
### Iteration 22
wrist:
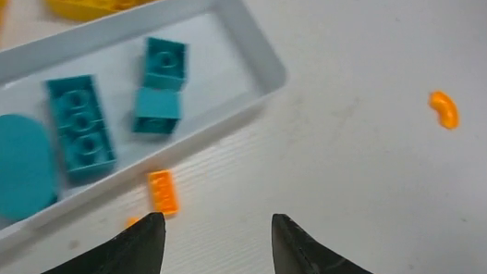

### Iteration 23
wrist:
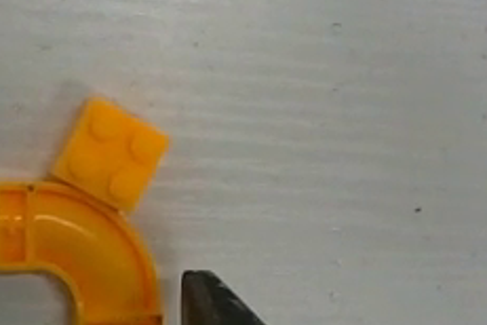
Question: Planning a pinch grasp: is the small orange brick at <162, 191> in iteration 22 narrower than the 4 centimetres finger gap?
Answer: Yes

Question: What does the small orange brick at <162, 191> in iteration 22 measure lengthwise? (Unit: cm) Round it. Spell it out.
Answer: Three centimetres

